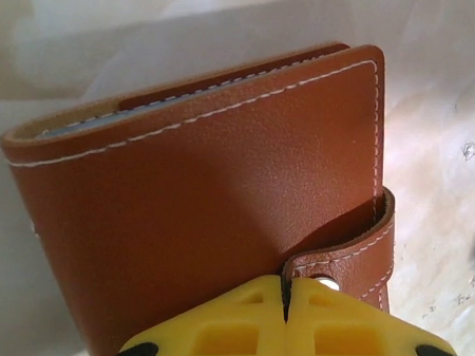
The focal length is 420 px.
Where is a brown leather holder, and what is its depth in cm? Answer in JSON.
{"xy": [169, 194], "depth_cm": 7.0}
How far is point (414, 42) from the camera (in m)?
0.121
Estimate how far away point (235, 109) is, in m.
0.073
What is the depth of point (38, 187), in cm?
6.1
